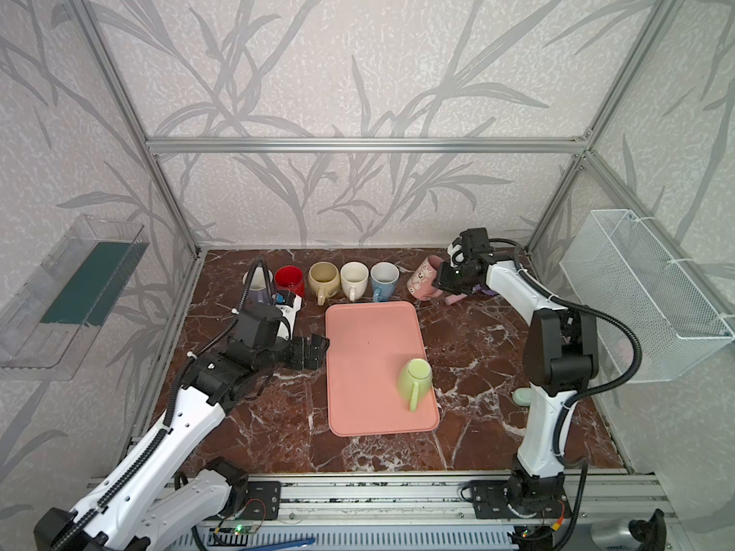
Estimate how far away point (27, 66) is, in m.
0.633
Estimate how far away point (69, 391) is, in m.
0.733
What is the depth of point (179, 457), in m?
0.455
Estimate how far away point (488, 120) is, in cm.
94.6
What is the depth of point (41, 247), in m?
0.664
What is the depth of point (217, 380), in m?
0.500
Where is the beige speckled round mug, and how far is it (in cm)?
(322, 277), 110.6 cm
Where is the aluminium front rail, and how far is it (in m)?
(389, 510), 0.744 m
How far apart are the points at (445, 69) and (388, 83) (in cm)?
13.7
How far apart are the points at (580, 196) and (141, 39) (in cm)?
120.2
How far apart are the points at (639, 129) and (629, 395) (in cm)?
63.4
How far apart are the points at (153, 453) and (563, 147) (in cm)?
113.5
